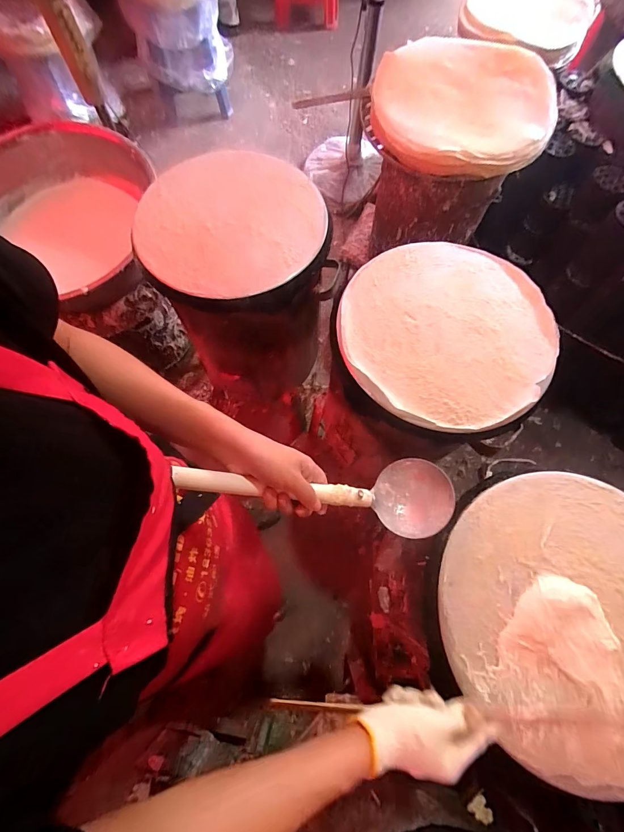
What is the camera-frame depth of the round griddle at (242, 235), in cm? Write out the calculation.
Edges: (132, 226), (328, 226)
Real span parallel to the image plane ~ 38.9 cm
Apparent span = 328 - 132 = 196 px
Focal length ~ 360 px
Distance = focal length * real span / apparent span = 360 * 38.9 / 196 = 71.4 cm
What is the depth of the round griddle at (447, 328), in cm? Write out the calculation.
Edges: (336, 340), (559, 340)
Real span parallel to the image plane ~ 39.2 cm
Apparent span = 559 - 336 = 223 px
Distance = focal length * real span / apparent span = 360 * 39.2 / 223 = 63.3 cm
